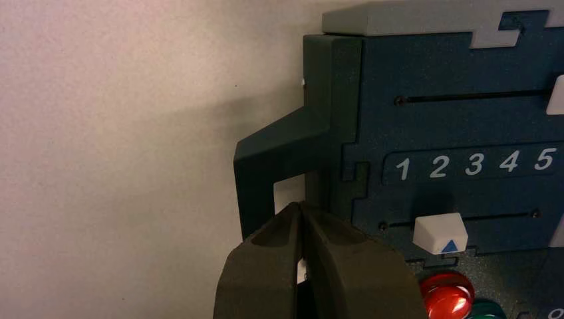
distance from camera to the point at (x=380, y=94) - 101 mm
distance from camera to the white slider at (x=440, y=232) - 113 mm
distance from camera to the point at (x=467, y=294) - 130 mm
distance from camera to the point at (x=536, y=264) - 133 mm
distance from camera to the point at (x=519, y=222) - 123 mm
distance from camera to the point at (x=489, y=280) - 136 mm
